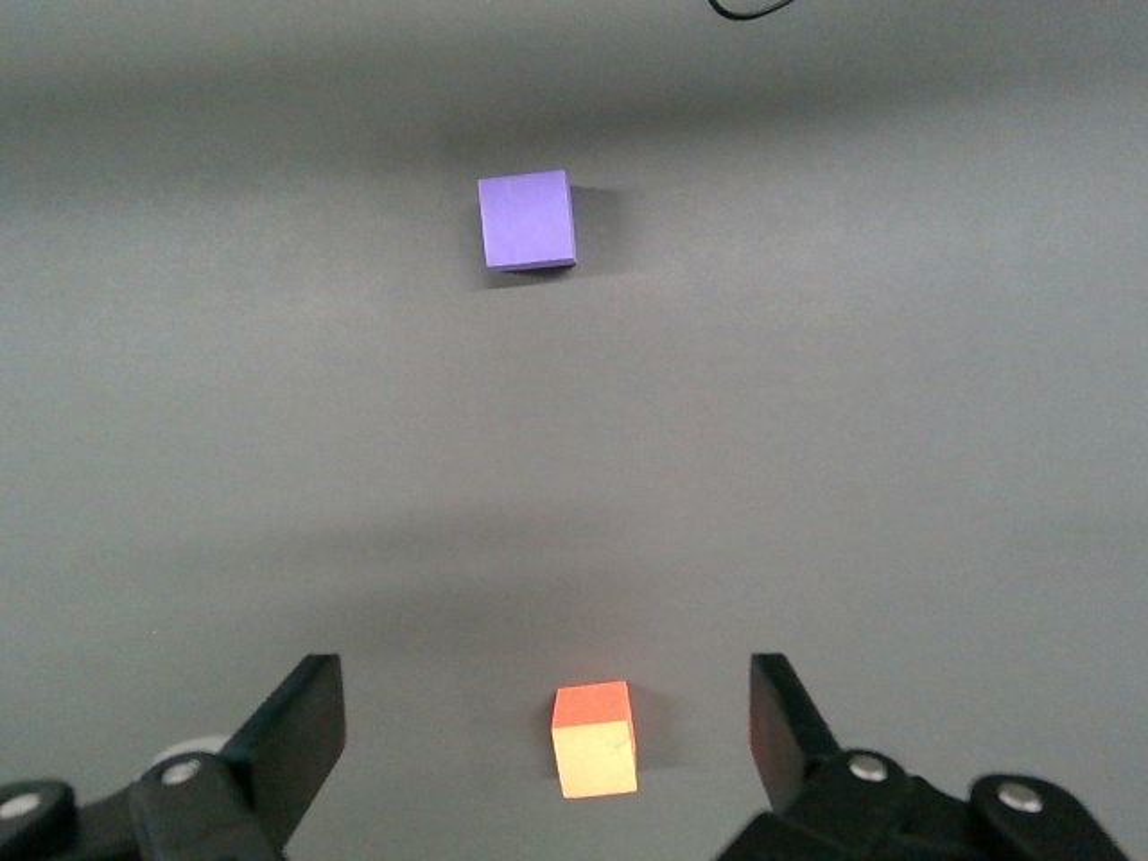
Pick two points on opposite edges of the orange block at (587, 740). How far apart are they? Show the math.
Real size ≈ 6.2 cm
Edges: (554, 745), (633, 735)
Size in the image = √((633 - 554)² + (745 - 735)²) = 80 px
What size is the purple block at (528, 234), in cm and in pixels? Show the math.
Real size ≈ 6.3 cm
Edges: (523, 175), (531, 268)
Size in the image = √((531 - 523)² + (268 - 175)²) = 93 px
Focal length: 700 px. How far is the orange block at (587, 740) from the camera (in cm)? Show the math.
Distance = focal length × real size / size in the image = 700 × 6.2 / 80 = 54.2 cm
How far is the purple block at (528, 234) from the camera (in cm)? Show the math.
Distance = focal length × real size / size in the image = 700 × 6.3 / 93 = 47.4 cm
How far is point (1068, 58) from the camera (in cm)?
50.2
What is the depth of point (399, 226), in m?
0.546
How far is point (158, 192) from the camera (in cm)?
55.2
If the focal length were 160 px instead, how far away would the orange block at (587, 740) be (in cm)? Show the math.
Distance = focal length × real size / size in the image = 160 × 6.2 / 80 = 12.4 cm
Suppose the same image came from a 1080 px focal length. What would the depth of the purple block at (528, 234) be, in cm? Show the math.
Distance = focal length × real size / size in the image = 1080 × 6.3 / 93 = 73.2 cm
